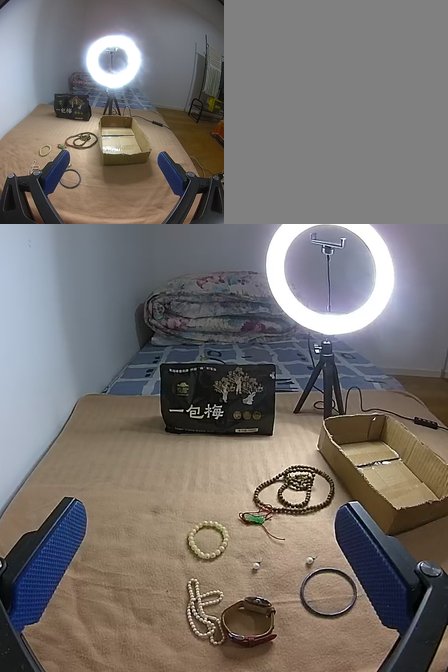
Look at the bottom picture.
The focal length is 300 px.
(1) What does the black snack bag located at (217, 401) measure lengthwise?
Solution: 236 millimeters.
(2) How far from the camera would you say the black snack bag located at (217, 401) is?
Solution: 618 millimeters.
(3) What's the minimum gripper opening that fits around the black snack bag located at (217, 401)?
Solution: 146 millimeters.
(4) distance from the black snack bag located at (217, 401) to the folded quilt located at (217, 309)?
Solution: 810 millimeters.
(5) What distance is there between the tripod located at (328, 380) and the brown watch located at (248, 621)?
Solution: 493 millimeters.
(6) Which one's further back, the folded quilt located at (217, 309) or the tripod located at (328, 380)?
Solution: The folded quilt.
